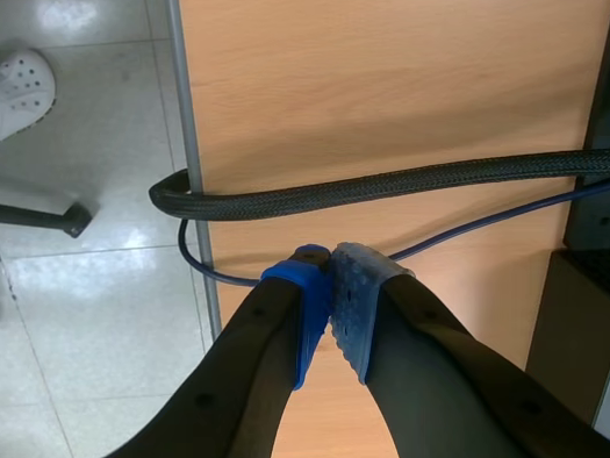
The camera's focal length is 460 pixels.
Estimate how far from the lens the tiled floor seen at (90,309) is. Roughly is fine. The camera is 109 centimeters from the tiled floor seen at (90,309).
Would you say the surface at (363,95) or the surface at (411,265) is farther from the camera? The surface at (411,265) is deeper.
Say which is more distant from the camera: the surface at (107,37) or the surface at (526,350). the surface at (107,37)
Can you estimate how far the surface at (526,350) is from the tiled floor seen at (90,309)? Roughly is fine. They're about 102 centimeters apart.
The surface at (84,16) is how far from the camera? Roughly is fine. The camera is 86 centimeters from the surface at (84,16).
